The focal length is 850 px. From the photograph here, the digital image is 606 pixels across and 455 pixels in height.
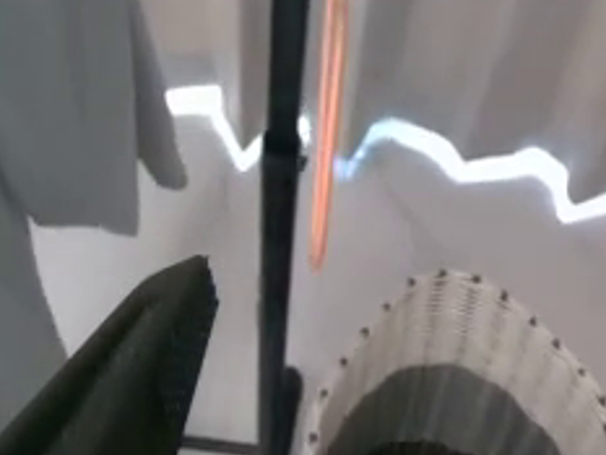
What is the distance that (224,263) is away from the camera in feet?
4.501

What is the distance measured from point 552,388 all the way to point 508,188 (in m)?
0.683

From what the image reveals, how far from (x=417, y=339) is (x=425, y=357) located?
0.127ft

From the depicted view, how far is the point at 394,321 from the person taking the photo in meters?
0.841

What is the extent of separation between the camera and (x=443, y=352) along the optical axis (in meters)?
0.926

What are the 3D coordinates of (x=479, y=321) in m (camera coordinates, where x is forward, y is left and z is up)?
(0.875, -0.188, -0.099)

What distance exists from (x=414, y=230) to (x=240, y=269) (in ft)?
0.961

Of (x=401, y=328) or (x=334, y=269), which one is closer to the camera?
(x=401, y=328)

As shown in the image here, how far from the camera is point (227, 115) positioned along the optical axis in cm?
151.6

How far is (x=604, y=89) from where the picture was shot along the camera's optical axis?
4.234 ft

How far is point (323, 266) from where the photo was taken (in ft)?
4.474

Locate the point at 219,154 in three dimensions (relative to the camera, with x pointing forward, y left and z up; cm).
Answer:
(149.5, 13.2, 11.9)

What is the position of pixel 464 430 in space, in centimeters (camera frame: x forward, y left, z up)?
(100.7, -19.8, -25.0)

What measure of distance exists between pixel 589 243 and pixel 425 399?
59.3 centimetres

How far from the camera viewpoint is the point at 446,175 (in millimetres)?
1482

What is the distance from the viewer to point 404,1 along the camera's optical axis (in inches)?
49.85

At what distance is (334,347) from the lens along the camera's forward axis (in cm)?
128.3

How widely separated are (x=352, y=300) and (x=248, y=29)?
0.444 metres

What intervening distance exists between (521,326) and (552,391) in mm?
79
